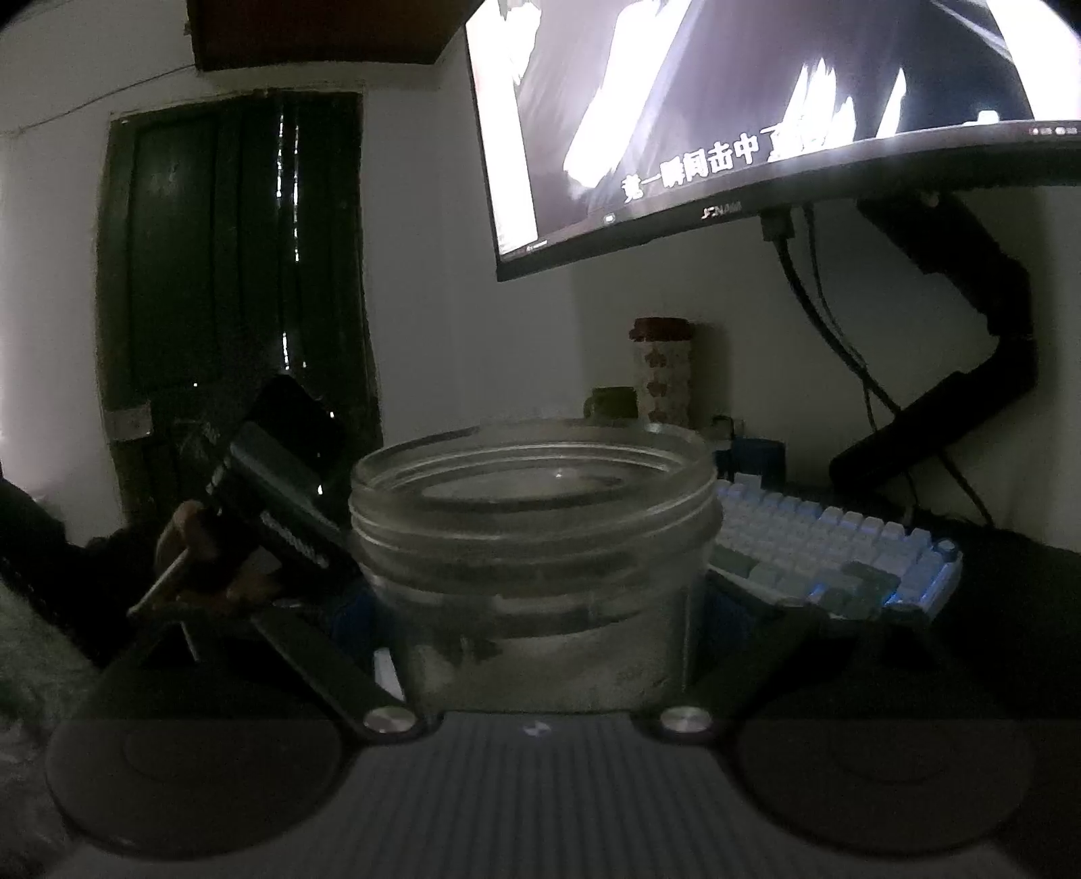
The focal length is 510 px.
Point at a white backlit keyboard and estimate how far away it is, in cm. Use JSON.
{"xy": [832, 548], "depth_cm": 31.9}
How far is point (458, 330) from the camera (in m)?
1.391
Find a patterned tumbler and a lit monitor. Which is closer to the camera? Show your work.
Patterned tumbler: pixel (666, 372), depth ≈ 65.2 cm
Lit monitor: pixel (744, 102), depth ≈ 23.9 cm
Depths: 23.9 < 65.2
Closer to the camera: lit monitor
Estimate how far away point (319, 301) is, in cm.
129.1
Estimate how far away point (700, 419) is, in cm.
69.4
